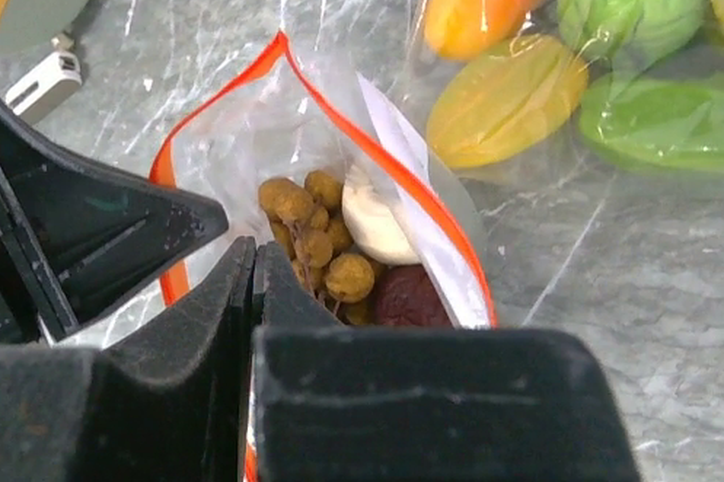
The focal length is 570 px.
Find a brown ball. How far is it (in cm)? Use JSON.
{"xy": [348, 280], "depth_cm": 32.1}
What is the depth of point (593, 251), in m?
0.32
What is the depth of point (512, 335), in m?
0.04
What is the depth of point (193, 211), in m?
0.24
